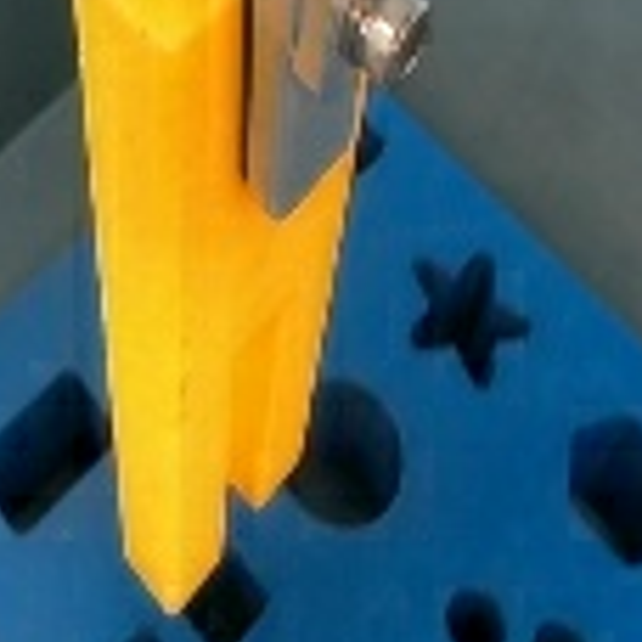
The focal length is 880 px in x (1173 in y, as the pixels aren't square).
[request] Which is the more faraway one, the point at <121, 14> or the point at <323, 363>?
[reply] The point at <323, 363>
[request] Figure out whether the point at <397, 14> or the point at <222, 126> is nearer the camera.
[reply] The point at <397, 14>
[request] Tell me if the point at <599, 64> is farther away than the point at <351, 397>. (Y/N)
[reply] Y
[request] What's the range from the camera to the point at <627, 611>?
[reply] About 295 mm
[request] Find the distance between the point at <121, 14> and the point at <397, 14>.
[reply] About 38 mm
